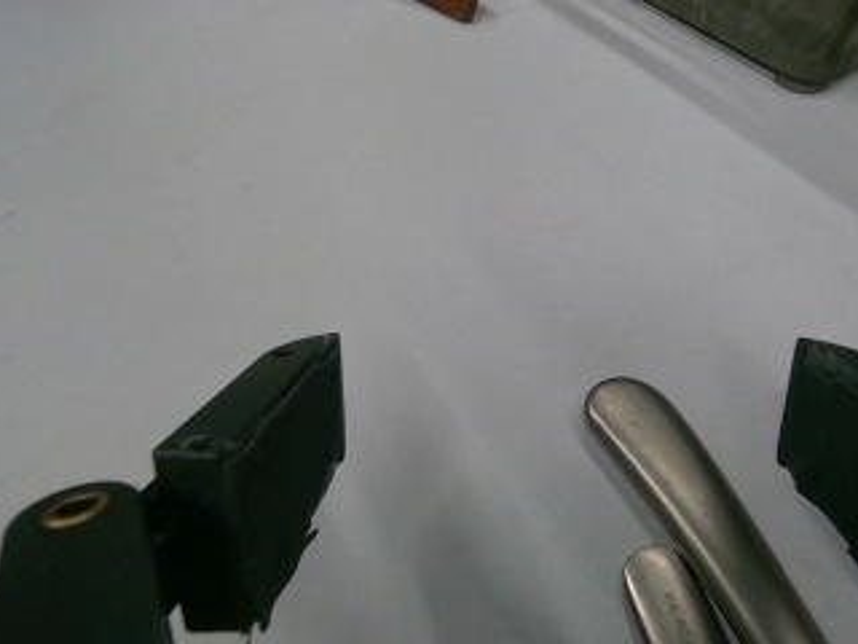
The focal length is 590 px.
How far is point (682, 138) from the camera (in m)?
0.18
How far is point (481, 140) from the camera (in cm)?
18.6
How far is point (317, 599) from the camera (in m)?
0.11
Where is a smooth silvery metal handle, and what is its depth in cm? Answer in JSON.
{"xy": [639, 427], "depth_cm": 12.2}
